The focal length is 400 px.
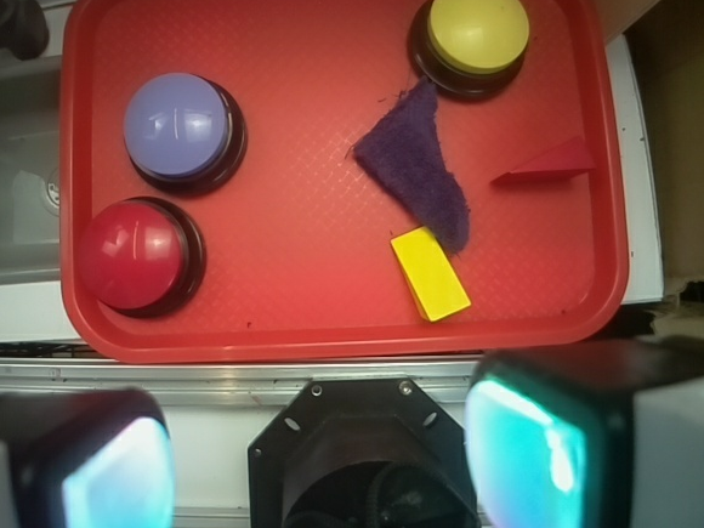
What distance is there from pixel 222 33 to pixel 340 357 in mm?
266

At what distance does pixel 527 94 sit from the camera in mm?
314

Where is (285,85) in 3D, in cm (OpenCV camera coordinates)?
(-5.0, -13.7, 30.4)

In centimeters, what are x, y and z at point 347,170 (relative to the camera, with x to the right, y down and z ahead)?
(-0.3, -7.0, 30.3)

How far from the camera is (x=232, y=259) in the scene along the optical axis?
0.966ft

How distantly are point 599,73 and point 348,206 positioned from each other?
0.718 ft

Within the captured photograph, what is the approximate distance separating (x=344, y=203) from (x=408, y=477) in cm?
18.8

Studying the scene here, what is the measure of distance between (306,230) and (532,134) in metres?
0.189

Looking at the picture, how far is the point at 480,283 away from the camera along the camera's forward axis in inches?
11.96

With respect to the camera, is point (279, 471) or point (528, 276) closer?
point (279, 471)

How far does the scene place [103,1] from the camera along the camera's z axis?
292 millimetres

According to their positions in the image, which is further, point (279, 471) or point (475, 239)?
point (475, 239)

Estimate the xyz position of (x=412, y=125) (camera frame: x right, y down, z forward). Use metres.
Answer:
(0.044, -0.100, 0.292)

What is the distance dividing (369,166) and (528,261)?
13.9 cm

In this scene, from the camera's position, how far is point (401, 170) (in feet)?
0.965

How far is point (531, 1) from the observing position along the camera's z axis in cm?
32.0

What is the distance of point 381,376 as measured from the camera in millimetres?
286

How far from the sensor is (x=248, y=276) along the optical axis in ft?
0.966

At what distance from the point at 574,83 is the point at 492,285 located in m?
0.177

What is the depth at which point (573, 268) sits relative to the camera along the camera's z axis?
0.310 metres
